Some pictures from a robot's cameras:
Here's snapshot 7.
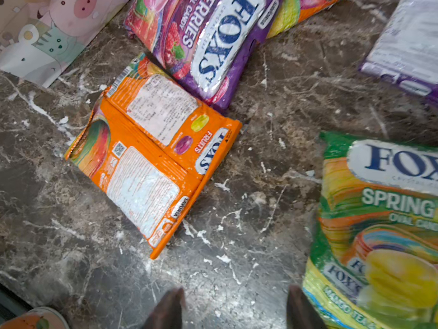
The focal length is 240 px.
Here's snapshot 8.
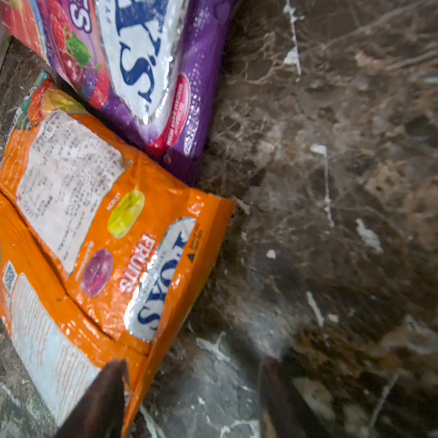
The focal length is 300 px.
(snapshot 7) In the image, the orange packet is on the left.
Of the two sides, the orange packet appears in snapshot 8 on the left.
